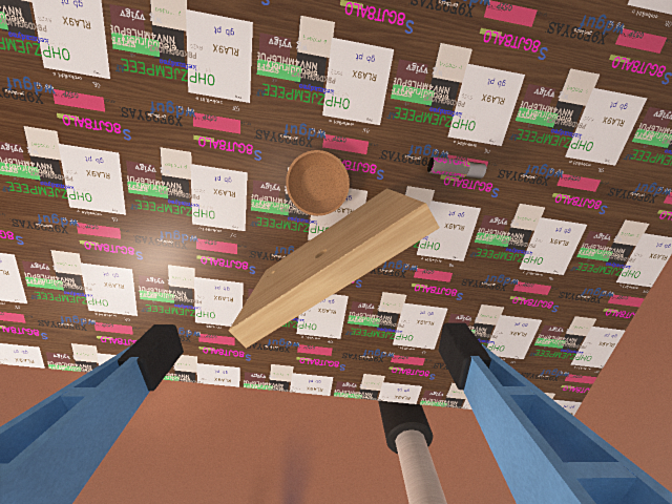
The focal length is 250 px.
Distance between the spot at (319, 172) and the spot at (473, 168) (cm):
19.8
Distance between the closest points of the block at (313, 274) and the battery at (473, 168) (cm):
5.4
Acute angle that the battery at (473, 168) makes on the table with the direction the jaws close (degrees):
8
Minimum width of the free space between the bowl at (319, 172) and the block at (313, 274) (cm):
1.9
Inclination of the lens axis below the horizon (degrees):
71
